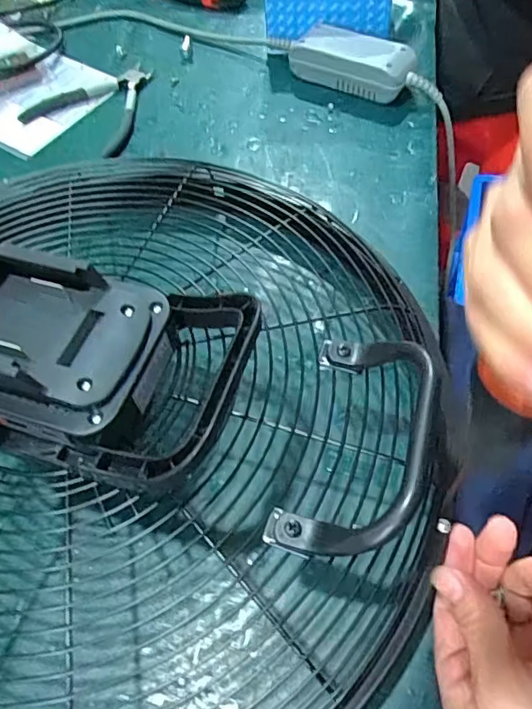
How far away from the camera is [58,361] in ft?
0.87

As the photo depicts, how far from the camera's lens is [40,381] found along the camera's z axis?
0.26 meters

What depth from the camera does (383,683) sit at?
0.923ft

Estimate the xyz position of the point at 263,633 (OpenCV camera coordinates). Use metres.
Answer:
(-0.002, 0.153, 0.299)

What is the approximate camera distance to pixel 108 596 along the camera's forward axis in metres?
0.31

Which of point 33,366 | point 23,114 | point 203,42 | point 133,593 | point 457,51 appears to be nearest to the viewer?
point 33,366

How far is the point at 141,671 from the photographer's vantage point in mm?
289

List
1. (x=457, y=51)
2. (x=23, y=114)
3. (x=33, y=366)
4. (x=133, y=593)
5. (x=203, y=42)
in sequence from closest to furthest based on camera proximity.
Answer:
(x=33, y=366) → (x=133, y=593) → (x=23, y=114) → (x=203, y=42) → (x=457, y=51)

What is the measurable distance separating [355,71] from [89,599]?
50.5 centimetres

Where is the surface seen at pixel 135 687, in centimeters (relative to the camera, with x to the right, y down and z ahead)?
(-6.8, 17.4, 28.4)

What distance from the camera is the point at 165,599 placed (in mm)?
310

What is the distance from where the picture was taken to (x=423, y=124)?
517 mm

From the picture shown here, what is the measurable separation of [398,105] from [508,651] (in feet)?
1.57

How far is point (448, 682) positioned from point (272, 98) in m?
0.53

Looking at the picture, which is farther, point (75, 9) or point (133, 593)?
point (75, 9)

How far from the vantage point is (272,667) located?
29.0 cm

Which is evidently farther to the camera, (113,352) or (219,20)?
(219,20)

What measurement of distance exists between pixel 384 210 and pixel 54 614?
1.249 ft

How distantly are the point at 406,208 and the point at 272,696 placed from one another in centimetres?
36.8

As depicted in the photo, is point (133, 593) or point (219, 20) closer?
point (133, 593)

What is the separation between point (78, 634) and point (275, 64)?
0.56 meters

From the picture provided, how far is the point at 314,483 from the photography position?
0.34 m

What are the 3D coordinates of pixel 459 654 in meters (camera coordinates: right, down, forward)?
(0.093, 0.145, 0.263)
